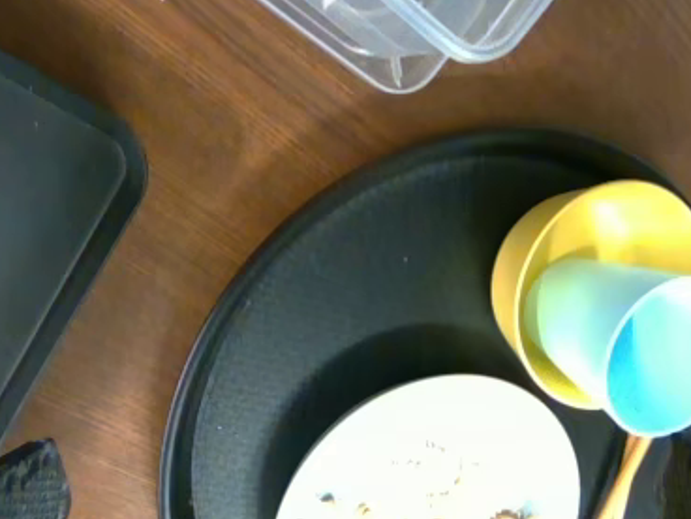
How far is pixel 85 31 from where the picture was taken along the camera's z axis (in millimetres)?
263

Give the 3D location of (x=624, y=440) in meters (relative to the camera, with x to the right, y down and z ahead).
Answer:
(0.181, 0.118, 0.389)

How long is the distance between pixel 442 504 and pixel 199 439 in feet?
0.47

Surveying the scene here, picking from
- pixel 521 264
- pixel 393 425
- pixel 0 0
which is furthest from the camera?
pixel 393 425

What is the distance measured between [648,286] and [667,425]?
0.229 feet

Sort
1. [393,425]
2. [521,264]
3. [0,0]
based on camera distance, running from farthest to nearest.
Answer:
[393,425] → [521,264] → [0,0]

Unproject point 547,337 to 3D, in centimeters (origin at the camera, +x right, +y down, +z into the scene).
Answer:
(10.7, 4.1, 31.8)

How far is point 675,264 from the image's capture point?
331 millimetres

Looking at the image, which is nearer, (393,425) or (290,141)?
(290,141)

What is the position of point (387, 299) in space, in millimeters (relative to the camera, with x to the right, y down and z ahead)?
(23, 21, 325)

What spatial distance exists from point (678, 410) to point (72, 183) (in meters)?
0.30

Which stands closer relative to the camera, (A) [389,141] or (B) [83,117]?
(B) [83,117]

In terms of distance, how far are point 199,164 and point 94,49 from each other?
6.5 cm

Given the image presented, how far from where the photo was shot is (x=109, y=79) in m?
0.27

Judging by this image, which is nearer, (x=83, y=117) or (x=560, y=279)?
(x=83, y=117)

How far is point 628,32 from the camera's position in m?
0.34

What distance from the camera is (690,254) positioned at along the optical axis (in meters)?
0.32

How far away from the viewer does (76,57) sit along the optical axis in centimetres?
26.4

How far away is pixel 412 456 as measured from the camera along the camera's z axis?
1.115 ft

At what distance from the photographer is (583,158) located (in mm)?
335

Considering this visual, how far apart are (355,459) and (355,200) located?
14.0 centimetres

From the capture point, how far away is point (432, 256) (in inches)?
12.86

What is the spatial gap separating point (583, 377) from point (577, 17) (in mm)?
193
